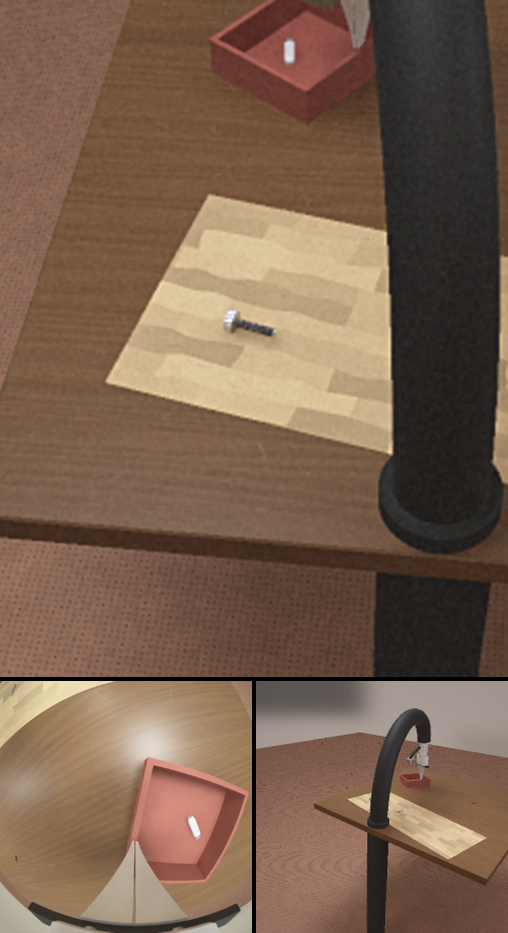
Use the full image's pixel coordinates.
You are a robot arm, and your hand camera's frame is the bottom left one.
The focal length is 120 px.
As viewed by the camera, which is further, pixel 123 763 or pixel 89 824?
pixel 89 824

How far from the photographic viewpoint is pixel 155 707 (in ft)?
0.364

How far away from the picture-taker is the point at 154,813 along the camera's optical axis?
14.7 centimetres

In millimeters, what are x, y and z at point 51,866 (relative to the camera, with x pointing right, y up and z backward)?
(-149, -115, -197)

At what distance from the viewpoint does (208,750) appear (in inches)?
4.74

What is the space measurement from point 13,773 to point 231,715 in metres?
0.355

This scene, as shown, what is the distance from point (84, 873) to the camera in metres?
0.193

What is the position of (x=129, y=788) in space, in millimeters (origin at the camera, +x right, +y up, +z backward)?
(4, 21, -143)

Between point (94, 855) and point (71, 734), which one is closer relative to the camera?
point (71, 734)

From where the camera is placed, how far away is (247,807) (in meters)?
0.135

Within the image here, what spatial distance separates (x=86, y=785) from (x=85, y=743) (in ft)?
0.171

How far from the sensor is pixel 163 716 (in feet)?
0.374

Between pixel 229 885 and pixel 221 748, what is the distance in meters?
0.323

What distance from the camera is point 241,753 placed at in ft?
0.371

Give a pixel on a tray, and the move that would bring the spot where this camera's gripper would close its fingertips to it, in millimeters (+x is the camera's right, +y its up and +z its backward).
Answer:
[171,825], offset (50, 13, -34)

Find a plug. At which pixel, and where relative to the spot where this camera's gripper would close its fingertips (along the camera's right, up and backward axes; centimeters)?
[193, 827], offset (7.8, 1.1, -2.5)

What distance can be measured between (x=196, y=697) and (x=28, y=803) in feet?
0.952

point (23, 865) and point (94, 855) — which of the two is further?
point (23, 865)

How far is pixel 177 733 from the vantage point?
0.391ft
